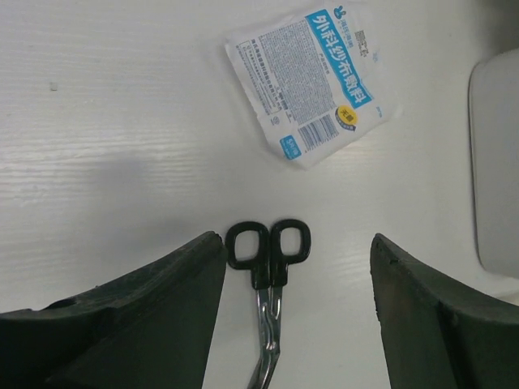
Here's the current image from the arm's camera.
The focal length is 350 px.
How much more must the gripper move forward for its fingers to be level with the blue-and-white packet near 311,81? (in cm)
13.2cm.
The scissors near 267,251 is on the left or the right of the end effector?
Left.
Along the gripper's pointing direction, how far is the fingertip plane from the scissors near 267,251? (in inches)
1.7in.
